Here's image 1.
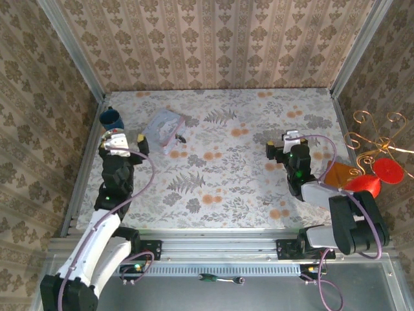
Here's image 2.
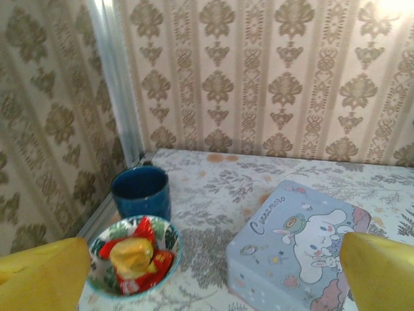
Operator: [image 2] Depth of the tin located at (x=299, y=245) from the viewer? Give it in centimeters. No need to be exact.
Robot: It's roughly 30 centimeters from the lens.
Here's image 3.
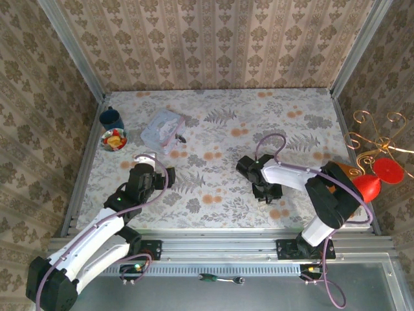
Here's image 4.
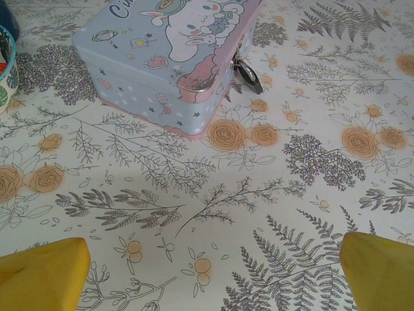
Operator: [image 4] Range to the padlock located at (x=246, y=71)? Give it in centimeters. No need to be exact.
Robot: 26 centimeters or so.
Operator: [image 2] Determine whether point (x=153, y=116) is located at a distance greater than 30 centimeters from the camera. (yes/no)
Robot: yes
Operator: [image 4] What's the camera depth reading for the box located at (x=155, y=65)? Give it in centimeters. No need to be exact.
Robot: Roughly 20 centimeters.
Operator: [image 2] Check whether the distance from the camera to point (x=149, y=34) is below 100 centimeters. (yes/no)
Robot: yes
